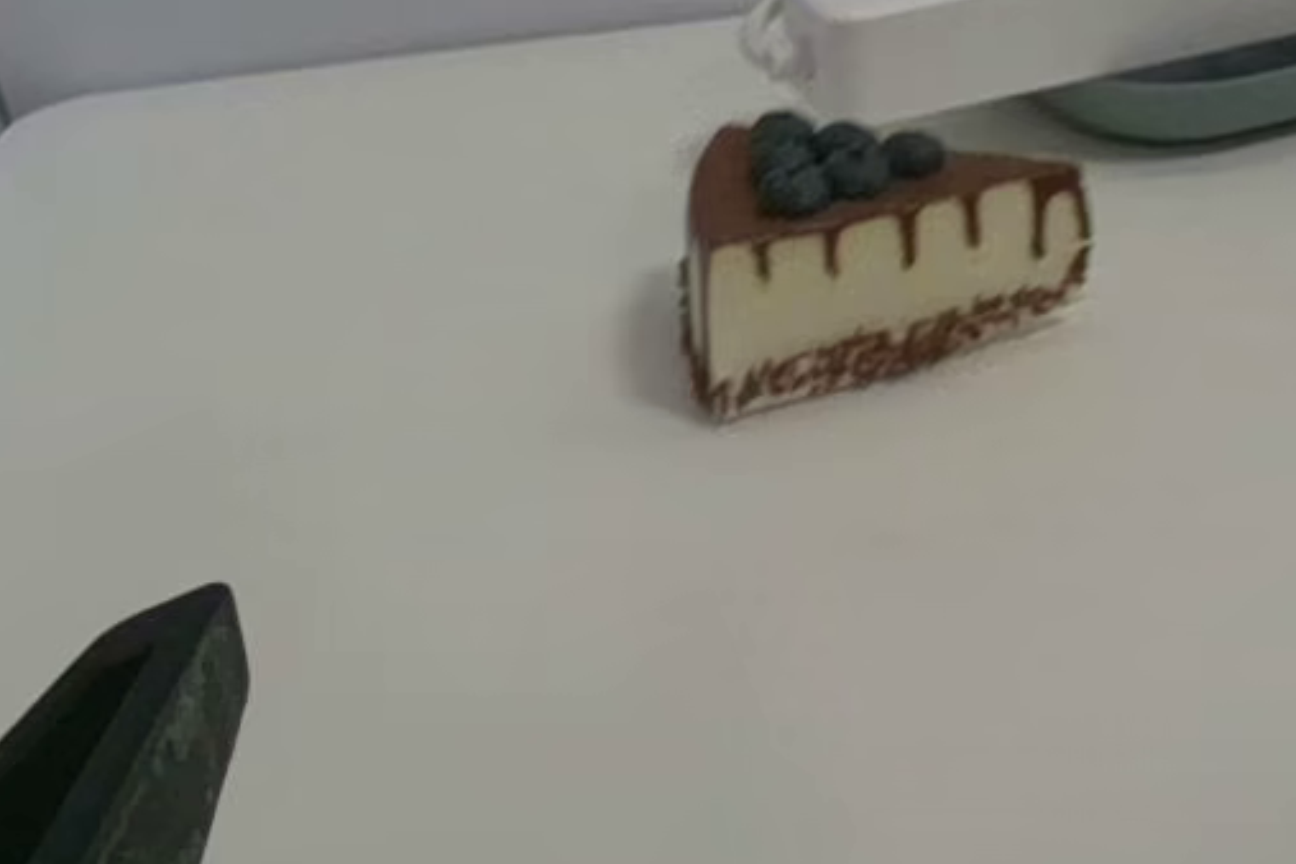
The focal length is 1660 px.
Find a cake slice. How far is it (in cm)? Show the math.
Position in the image: (885, 249)
Endpoints: (683, 284), (1080, 185)
Span in the image = sqrt((1080 - 683)^2 + (284 - 185)^2) = 409 px
Physical span ≈ 9.5 cm
Distance from the camera = focal length * physical span / span in the image = 1660 * 9.5 / 409 = 38.6 cm
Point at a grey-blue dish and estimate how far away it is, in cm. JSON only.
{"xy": [1274, 83], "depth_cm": 45.8}
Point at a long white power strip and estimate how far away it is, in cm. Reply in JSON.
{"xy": [921, 26], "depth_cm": 43.1}
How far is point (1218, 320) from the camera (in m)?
0.396
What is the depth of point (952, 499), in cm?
35.1
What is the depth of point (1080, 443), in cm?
36.1
